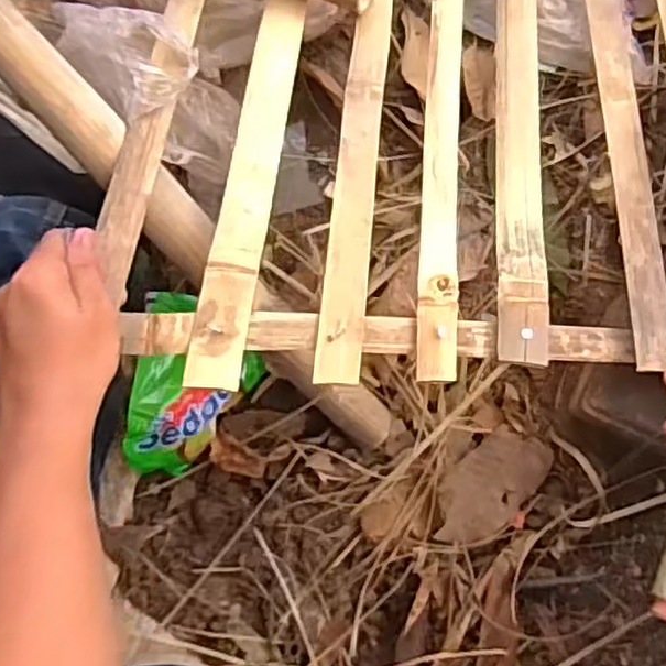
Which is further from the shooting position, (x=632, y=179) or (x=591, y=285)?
(x=591, y=285)

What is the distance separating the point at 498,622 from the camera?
59.5cm

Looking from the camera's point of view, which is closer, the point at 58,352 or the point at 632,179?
the point at 58,352

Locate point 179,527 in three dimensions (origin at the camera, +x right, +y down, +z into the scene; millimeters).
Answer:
(-119, 156, 689)

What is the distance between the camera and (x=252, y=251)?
1.781 ft

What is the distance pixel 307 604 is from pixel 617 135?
45.4 centimetres

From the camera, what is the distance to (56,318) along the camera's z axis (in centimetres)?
47.8

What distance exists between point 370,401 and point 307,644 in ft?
0.627

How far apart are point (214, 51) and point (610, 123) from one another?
35.5 cm

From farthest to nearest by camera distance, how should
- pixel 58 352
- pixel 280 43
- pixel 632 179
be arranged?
pixel 280 43 → pixel 632 179 → pixel 58 352

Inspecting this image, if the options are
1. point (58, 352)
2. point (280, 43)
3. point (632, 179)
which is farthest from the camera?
point (280, 43)

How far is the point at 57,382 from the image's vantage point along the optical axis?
1.542ft

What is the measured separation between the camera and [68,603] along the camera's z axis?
430 mm

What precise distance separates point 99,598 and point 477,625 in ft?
0.972

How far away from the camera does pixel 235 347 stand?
52.4cm

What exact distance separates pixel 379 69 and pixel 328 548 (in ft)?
1.308

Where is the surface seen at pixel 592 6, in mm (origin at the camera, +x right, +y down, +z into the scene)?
(230, -292, 610)

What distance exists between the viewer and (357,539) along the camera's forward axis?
657mm

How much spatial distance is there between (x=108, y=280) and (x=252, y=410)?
195 mm

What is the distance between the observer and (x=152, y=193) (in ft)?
1.908

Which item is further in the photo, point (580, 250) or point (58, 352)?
point (580, 250)

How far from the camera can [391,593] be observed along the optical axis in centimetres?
63.4

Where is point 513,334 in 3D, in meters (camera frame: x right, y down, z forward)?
(0.127, 0.001, 0.519)
